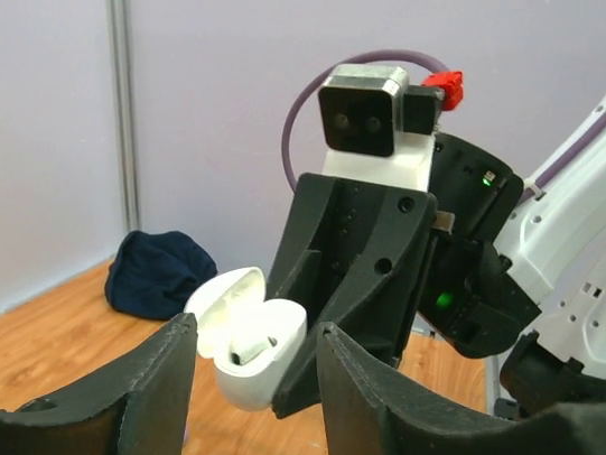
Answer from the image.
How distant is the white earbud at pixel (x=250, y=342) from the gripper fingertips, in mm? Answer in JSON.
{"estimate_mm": 8}
